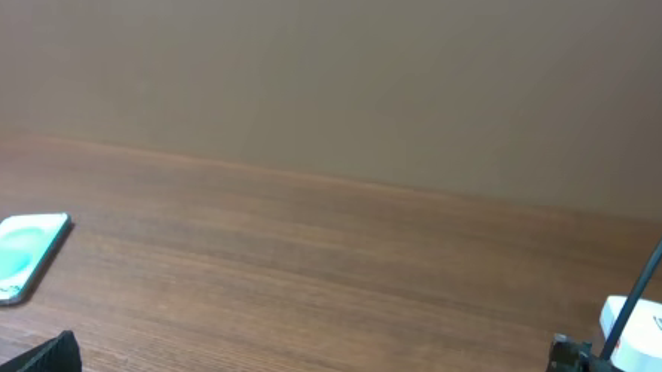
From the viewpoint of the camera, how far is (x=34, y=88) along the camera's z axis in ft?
2.360

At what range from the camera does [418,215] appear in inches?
22.07

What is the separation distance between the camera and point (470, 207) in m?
0.583

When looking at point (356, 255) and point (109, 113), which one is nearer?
point (356, 255)

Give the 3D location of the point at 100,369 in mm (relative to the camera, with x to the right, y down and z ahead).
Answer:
(-161, 128, 328)

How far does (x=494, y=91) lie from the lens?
1.834 ft

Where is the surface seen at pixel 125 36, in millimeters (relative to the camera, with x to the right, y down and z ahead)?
(-280, -203, 645)

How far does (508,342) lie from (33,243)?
0.434 meters

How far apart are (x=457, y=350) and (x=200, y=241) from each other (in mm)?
265

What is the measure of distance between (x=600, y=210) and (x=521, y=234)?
0.423 ft

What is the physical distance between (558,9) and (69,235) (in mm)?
558

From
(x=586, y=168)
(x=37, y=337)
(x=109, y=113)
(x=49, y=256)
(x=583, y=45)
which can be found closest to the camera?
(x=37, y=337)

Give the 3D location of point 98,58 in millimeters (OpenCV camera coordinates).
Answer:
(-329, -180, 670)

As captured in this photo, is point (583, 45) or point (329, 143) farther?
point (329, 143)

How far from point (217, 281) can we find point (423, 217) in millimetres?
246

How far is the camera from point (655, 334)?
309mm

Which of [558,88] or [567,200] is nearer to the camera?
[558,88]

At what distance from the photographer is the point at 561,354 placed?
9.1cm

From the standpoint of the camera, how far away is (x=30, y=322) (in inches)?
14.38

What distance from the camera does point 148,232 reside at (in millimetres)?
494

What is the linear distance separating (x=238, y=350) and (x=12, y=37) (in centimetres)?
62.7

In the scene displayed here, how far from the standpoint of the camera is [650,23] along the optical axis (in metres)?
0.495

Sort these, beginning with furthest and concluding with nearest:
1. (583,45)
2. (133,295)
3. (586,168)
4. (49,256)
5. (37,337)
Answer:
(586,168) > (583,45) > (49,256) > (133,295) > (37,337)
